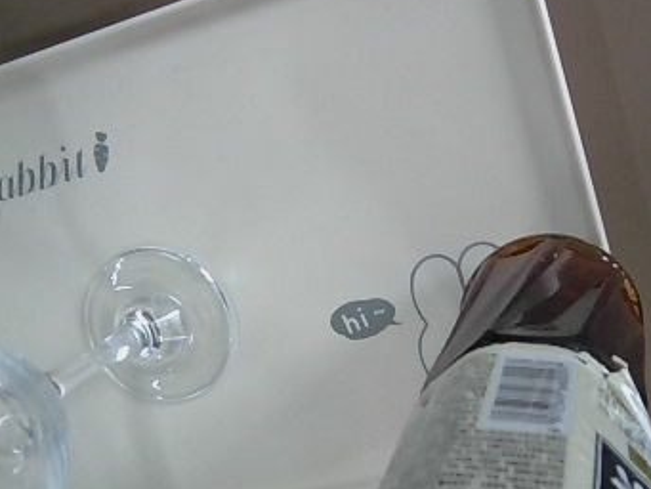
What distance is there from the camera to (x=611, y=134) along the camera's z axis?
0.323 metres

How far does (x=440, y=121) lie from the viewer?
1.116ft

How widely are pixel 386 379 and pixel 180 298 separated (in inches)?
3.76

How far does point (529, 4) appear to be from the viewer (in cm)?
32.1

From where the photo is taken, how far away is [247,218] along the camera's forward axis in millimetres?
372

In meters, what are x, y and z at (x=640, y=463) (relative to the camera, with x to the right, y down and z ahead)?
(0.066, 0.046, 0.182)

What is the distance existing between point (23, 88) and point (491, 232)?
209 mm

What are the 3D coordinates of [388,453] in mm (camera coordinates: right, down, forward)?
(27, 89, 375)

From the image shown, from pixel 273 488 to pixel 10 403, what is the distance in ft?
0.533

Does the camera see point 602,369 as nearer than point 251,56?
Yes

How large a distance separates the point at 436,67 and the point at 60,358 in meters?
0.216

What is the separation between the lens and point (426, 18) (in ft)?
1.094

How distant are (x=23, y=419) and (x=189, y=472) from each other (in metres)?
0.157

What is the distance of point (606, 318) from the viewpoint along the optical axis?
0.795 feet

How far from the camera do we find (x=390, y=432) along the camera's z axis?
37.3 cm

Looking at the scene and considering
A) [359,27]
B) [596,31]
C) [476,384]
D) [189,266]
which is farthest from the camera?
[189,266]

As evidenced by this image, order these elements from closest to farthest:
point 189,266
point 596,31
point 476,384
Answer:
point 476,384
point 596,31
point 189,266

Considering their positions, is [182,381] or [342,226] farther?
[182,381]

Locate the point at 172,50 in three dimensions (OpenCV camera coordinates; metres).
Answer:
(-0.062, -0.079, 0.367)

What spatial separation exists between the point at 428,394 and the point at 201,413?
20.0 cm

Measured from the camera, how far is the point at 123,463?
0.415m

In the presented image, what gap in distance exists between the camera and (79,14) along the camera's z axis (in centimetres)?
37.7
